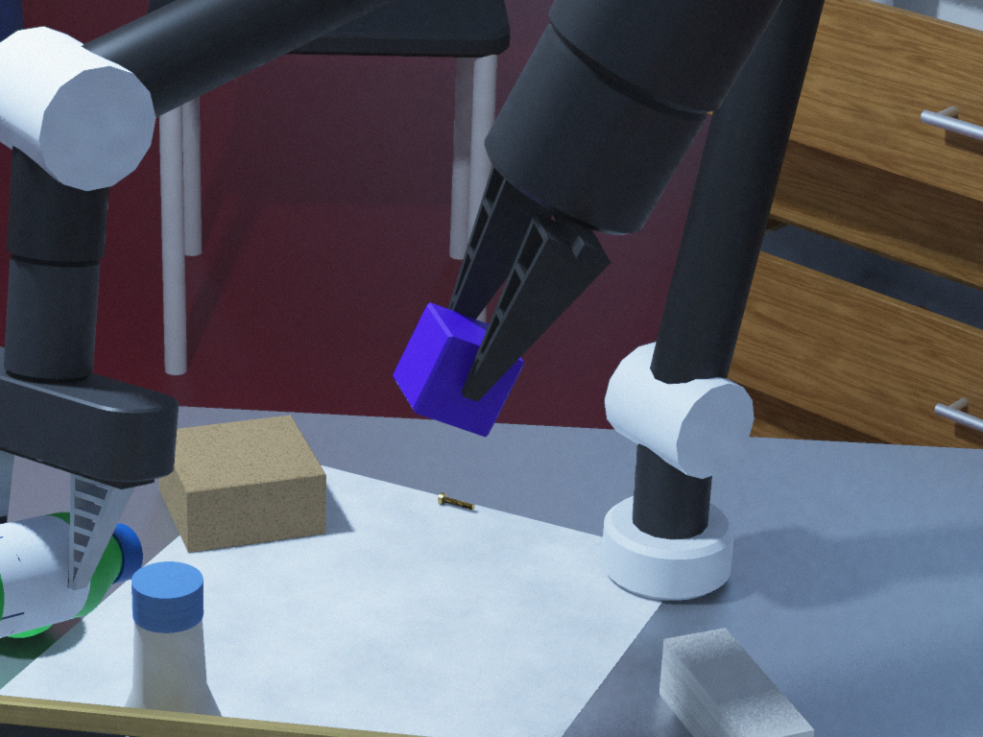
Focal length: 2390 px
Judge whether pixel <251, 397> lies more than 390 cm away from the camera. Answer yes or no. No
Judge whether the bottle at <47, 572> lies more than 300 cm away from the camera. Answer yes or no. No
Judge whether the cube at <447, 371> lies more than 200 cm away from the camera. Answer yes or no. No
